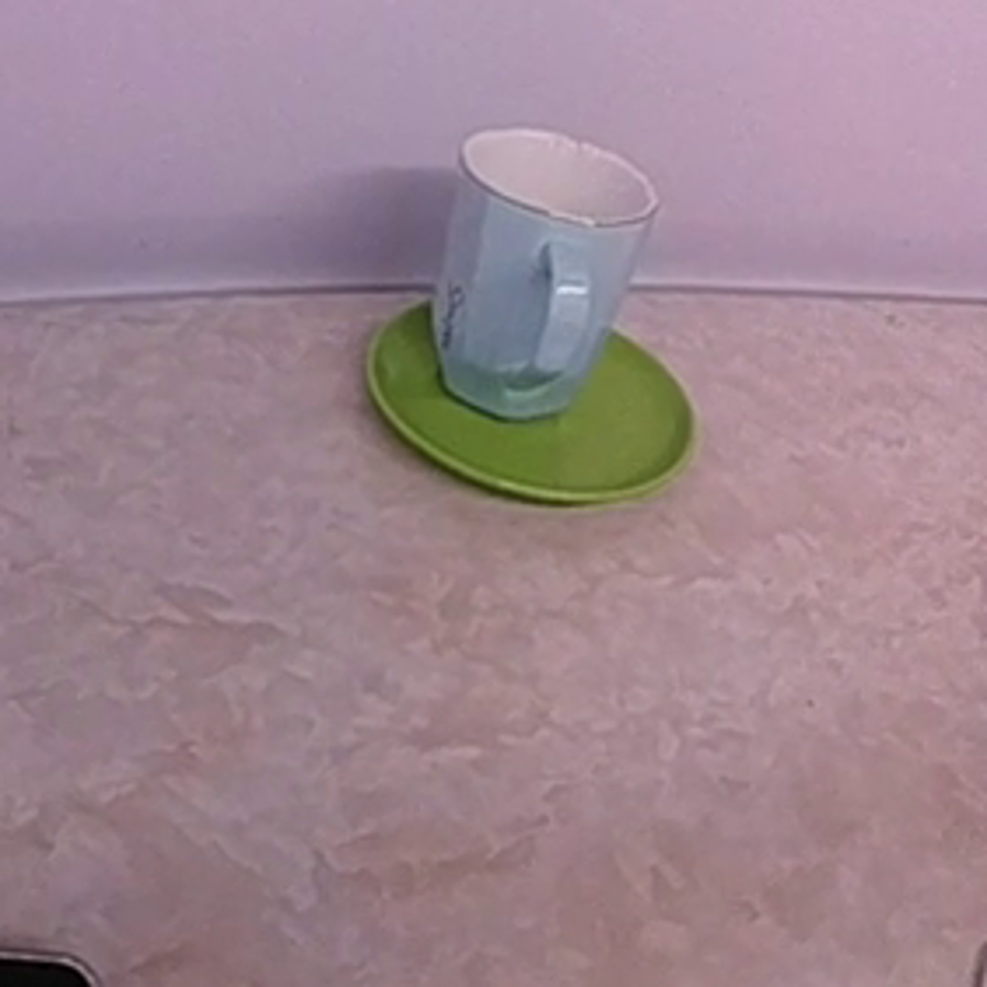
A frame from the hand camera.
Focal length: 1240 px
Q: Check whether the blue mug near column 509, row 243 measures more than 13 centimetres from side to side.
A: No
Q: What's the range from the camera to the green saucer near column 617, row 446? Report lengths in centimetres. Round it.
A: 54 centimetres
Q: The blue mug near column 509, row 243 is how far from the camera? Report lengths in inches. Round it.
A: 18 inches
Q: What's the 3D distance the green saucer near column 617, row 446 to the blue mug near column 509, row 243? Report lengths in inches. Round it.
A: 5 inches
